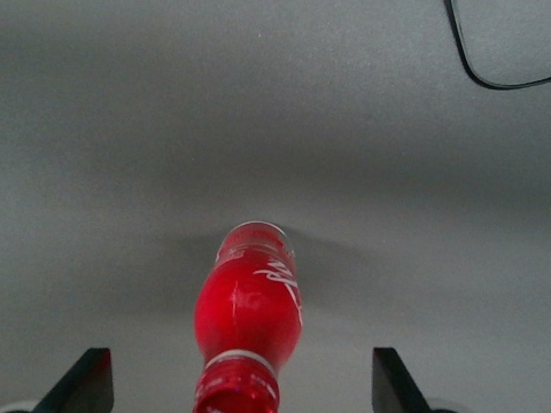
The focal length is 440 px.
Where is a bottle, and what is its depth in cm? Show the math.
Pixel: (248, 306)
Edge pixels: (196, 339), (297, 340)
Size in the image = sqrt((297 - 196)^2 + (340 - 339)^2) = 101 px
Real size ≈ 4.3 cm
Distance = focal length * real size / size in the image = 440 * 4.3 / 101 = 18.7 cm
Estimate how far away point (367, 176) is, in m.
0.310
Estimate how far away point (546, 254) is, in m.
0.317
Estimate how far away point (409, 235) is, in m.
0.316
